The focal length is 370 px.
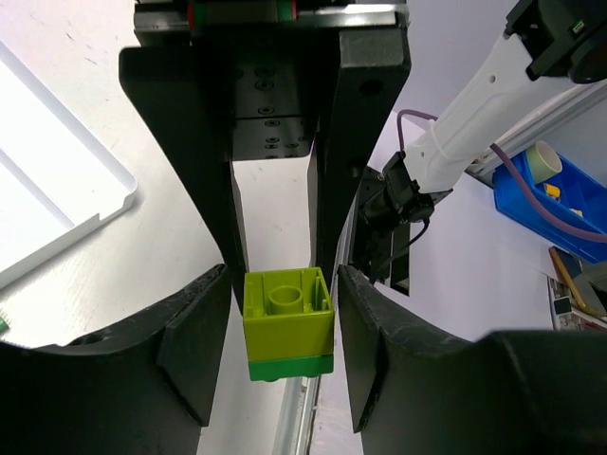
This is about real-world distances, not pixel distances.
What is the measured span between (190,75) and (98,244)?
35.4cm

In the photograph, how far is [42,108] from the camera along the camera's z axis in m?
0.428

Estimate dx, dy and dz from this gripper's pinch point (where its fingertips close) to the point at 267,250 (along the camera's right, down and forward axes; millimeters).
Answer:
(-32, 9, 344)

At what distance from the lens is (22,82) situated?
42.9cm

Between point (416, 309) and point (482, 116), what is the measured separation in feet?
1.041

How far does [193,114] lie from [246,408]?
1.198ft

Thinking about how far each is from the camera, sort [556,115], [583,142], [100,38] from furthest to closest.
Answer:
[583,142] → [556,115] → [100,38]

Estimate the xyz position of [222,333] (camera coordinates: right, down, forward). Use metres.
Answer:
(-0.026, 0.036, 0.133)

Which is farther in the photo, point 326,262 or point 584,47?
point 584,47

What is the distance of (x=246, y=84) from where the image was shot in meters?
0.124

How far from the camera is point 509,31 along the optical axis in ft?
1.015

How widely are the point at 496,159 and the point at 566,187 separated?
275 mm

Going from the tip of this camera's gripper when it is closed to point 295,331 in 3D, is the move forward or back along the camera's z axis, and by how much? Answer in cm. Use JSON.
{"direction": "back", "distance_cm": 1.9}

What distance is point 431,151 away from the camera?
1.401 ft

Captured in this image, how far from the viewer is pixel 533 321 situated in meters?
0.702

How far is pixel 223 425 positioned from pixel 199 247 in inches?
7.75

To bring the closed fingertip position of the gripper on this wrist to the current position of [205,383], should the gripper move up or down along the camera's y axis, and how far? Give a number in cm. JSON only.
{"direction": "down", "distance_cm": 2.8}

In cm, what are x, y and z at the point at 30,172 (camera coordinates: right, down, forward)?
(-28.4, -6.3, 39.3)

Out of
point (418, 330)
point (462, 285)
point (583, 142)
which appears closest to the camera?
point (418, 330)

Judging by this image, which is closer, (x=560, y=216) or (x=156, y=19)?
(x=156, y=19)

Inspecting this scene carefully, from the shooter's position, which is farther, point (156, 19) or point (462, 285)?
point (462, 285)

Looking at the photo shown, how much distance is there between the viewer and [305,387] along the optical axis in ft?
1.463

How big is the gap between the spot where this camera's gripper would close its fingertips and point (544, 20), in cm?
29.4

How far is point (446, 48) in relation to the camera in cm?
64.3

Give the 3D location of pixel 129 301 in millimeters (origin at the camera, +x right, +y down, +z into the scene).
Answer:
(-174, 74, 387)

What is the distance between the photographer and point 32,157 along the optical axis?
40.1 centimetres
